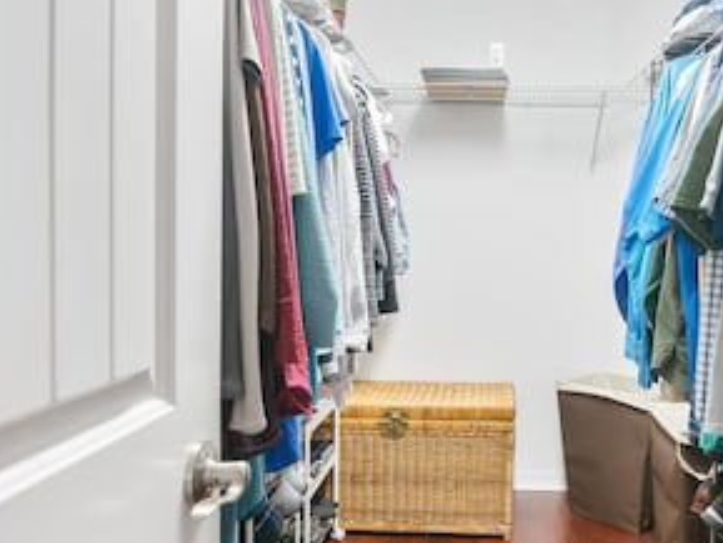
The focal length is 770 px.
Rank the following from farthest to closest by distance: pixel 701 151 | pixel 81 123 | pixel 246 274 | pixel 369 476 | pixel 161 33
pixel 369 476 > pixel 701 151 > pixel 246 274 > pixel 161 33 > pixel 81 123

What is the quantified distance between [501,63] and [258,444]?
233 cm

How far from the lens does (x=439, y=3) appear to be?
328 cm

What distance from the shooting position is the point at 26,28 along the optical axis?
0.51m

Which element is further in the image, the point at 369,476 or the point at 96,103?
the point at 369,476

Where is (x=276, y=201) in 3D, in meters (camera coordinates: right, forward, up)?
(-0.12, 1.20, 0.11)

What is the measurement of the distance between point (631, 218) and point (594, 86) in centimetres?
132

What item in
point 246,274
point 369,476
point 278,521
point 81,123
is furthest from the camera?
point 369,476

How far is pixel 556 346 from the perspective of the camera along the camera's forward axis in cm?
325

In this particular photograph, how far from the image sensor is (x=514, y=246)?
3267mm

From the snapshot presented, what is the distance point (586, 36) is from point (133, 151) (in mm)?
2914

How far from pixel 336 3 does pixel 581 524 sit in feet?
6.89

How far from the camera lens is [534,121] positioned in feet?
10.6

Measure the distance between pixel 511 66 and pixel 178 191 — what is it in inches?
109

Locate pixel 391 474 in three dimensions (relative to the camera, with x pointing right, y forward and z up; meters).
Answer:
(0.12, 2.83, -0.74)

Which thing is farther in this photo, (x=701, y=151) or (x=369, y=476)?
(x=369, y=476)

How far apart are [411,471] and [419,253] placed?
3.19ft

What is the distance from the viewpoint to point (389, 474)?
283cm

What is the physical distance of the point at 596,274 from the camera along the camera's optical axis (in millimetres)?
3208

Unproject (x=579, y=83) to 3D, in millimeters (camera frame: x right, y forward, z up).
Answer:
(940, 3181, 807)

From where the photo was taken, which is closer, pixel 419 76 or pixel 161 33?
pixel 161 33

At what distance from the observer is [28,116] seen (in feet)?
1.69

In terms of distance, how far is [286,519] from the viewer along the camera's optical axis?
192 cm
